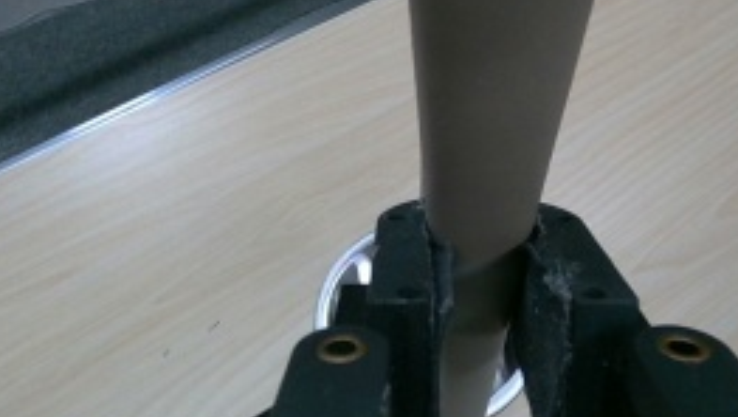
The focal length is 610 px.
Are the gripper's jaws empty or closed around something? The jaws are closed around a smooth grey-brown object.
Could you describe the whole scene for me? Two black gripper jaws with brass-coloured rings reach in from the bottom and hold a long, smooth grey-brown object. Behind them is a light wood-grain surface, with part of a shiny, round-rimmed object peeking out from beneath the jaws. A dark textured area with a shiny metallic edge fills the top left corner.
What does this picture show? It shows a black robotic gripper holding a smooth grey-brown object above a pale wood-grain surface.
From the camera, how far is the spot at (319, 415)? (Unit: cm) 6.2cm
